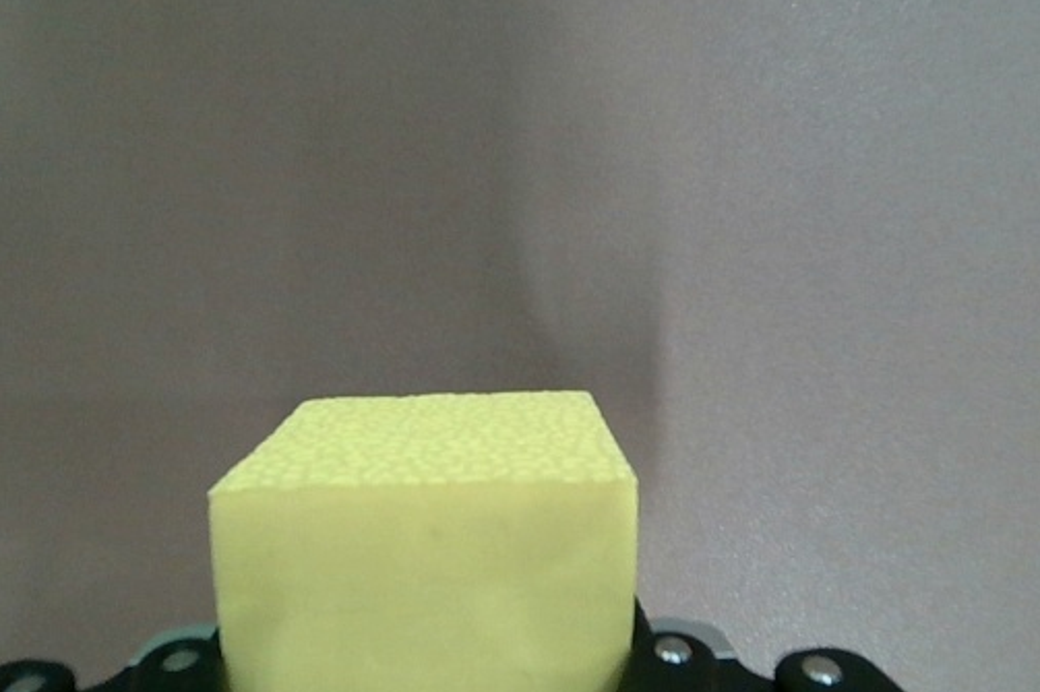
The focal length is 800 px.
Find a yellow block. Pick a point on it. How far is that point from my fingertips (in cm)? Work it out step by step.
Where the fingertips would meet: at (445, 571), depth ≈ 16.4 cm
Yellow block: at (426, 554), depth ≈ 10.6 cm
Ahead = object depth − fingertip depth = 10.6 − 16.4 = -5.8 cm
Right of the fingertips ≈ 0.1 cm
Down from the fingertips ≈ -2.3 cm
Distance = √(ahead² + right² + down²) = √((-5.8)² + 0.1² + (-2.3)²) = 6.2 cm
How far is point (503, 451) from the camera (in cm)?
12.0
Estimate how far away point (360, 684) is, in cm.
10.6
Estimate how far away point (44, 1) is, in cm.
21.0
